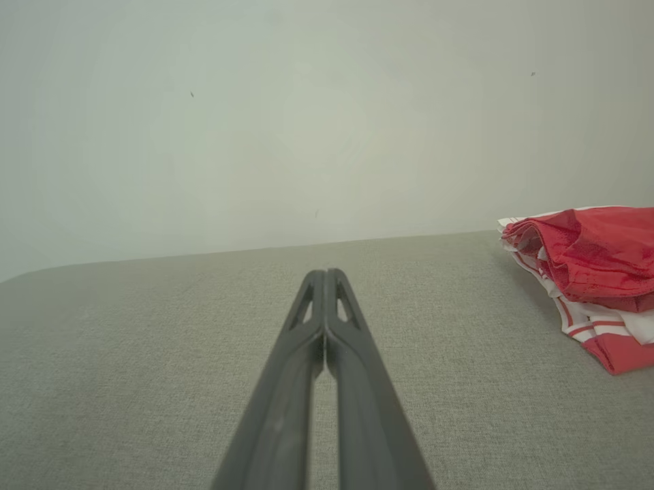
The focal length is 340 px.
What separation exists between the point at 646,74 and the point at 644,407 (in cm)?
55.2

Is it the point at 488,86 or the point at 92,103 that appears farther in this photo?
the point at 92,103

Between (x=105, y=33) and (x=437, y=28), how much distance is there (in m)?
0.558

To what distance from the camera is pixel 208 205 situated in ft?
2.272

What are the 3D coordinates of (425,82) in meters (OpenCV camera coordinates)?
(0.160, -0.262, 0.552)

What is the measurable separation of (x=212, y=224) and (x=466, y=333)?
1.876 ft

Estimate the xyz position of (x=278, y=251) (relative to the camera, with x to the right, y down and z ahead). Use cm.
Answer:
(-7.2, 1.0, 50.3)

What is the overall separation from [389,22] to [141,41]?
41.9 centimetres

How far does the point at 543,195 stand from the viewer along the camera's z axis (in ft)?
1.916

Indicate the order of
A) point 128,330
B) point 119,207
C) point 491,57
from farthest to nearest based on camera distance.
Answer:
point 119,207
point 491,57
point 128,330

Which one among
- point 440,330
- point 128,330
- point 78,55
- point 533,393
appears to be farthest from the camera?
point 78,55

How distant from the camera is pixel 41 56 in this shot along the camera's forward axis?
63.1 cm

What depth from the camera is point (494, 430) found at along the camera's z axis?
20.0 cm

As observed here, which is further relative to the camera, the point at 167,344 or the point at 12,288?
the point at 12,288

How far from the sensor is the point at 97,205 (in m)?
0.733

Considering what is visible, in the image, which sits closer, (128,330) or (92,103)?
(128,330)

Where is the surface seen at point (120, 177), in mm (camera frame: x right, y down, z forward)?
(-421, -138, 700)

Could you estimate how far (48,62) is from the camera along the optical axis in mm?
633

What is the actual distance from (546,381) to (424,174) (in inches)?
17.38

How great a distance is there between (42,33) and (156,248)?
17.04 inches

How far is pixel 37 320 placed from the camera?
0.407 meters

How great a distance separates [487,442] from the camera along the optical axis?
7.63 inches

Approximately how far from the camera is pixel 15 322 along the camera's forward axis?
41.2 centimetres
